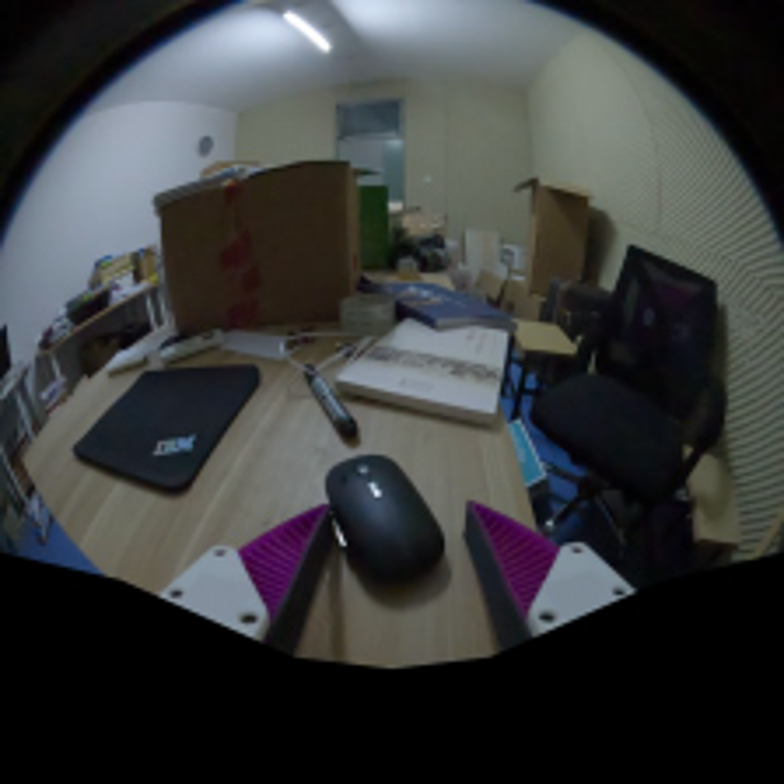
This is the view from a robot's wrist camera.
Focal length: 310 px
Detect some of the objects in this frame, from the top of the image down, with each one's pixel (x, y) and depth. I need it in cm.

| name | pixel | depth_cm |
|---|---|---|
| green box | [372, 197] | 87.6 |
| brown cardboard box | [558, 222] | 148.6 |
| brown cardboard box | [281, 243] | 47.5 |
| brown cardboard box | [516, 299] | 210.7 |
| blue book | [435, 306] | 53.8 |
| white book | [460, 372] | 34.4 |
| black mouse pad | [166, 425] | 27.6 |
| black computer mouse | [390, 530] | 15.6 |

